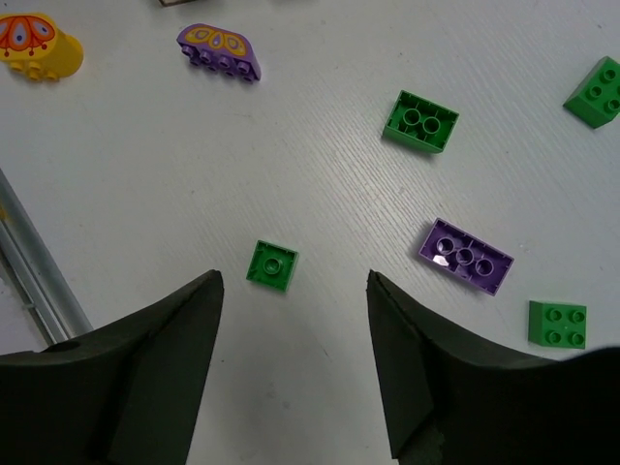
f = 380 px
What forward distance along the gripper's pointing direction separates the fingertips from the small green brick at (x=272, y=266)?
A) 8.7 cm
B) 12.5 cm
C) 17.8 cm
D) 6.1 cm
A)
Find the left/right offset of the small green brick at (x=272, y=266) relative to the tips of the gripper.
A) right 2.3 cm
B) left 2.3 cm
B)
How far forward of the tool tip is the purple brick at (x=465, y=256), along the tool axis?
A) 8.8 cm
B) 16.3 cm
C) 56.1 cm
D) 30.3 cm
A)
